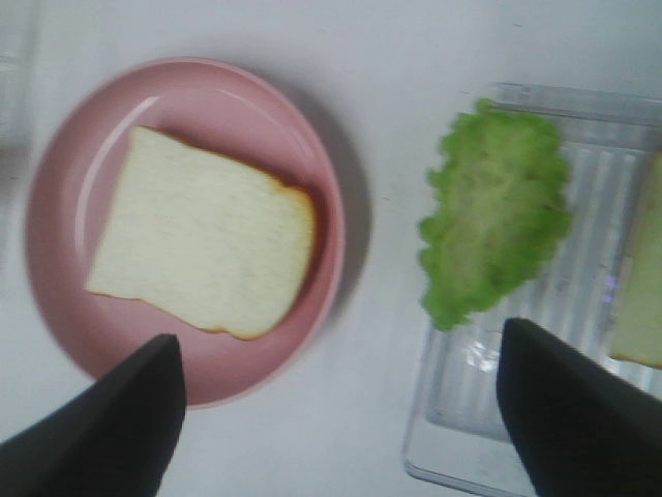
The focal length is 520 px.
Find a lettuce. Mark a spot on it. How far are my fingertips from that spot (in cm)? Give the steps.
Where the fingertips would meet: at (331, 364), depth ≈ 12.0 cm
Lettuce: at (500, 222), depth ≈ 26.6 cm
Ahead = object depth - fingertip depth = 26.6 - 12.0 = 14.6 cm
Right of the fingertips ≈ 8.7 cm
Down from the fingertips ≈ -3.5 cm
Straight-line distance = √(ahead² + right² + down²) = √(14.6² + 8.7² + (-3.5)²) = 17.4 cm
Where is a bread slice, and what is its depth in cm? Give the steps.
Pixel: (208, 238)
Opposite edges: (111, 207), (306, 272)
Span in pixels = √((306 - 111)² + (272 - 207)²) = 206 px
True span ≈ 12.8 cm
Depth = focal length × true span / span in pixels = 520 × 12.8 / 206 = 32.3 cm
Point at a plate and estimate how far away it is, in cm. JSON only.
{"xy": [210, 104], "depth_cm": 31.6}
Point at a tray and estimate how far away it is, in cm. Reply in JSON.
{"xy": [610, 132], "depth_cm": 27.6}
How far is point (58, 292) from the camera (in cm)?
33.8
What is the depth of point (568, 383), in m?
0.090
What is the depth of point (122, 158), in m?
0.334
